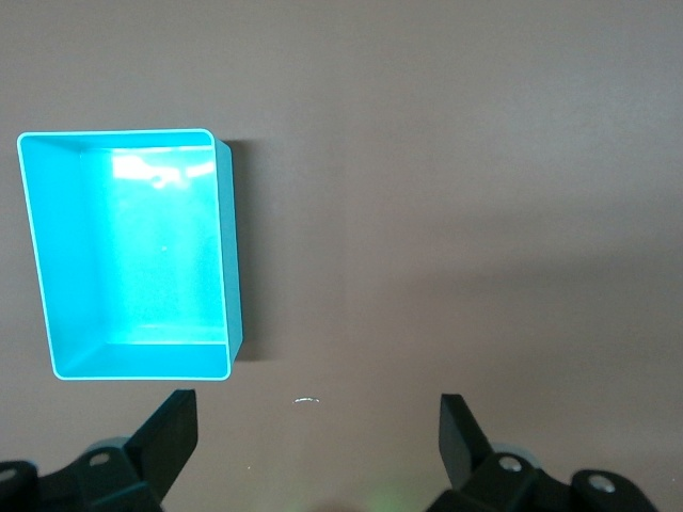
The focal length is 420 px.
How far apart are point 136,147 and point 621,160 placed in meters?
0.693

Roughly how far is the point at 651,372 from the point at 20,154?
935 mm

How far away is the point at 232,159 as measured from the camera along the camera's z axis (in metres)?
0.590

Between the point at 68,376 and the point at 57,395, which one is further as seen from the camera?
the point at 57,395

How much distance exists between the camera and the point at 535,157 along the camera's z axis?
22.98 inches

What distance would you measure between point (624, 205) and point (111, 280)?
770 mm

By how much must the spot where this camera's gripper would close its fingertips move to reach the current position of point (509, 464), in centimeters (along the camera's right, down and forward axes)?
(5.2, -1.0, -5.9)

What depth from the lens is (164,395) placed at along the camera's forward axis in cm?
66.2

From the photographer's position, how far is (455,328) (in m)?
0.633

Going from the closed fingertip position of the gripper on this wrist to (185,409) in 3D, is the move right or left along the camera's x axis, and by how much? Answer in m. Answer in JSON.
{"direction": "left", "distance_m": 0.045}

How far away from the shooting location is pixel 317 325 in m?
0.635

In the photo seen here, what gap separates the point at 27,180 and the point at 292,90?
35.5 cm

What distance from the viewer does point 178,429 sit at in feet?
0.449

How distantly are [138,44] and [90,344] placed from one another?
0.438m

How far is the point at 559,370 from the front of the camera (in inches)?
25.30

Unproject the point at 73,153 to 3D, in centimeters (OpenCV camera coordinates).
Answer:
(-38.5, -15.2, 58.0)

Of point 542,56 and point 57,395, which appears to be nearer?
point 542,56

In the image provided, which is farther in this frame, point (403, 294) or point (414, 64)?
point (403, 294)

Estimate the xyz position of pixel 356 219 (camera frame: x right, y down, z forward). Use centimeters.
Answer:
(1.8, -6.0, 60.4)

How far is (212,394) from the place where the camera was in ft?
2.166

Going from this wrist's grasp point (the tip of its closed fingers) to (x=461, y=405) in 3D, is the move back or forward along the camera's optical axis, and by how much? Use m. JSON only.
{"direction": "back", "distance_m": 0.025}

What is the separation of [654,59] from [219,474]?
2.958 feet

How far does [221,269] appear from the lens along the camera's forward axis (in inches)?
21.07

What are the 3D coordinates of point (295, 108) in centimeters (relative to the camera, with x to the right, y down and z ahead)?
(-7.0, -21.3, 57.6)

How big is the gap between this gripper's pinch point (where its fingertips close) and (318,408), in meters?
0.528
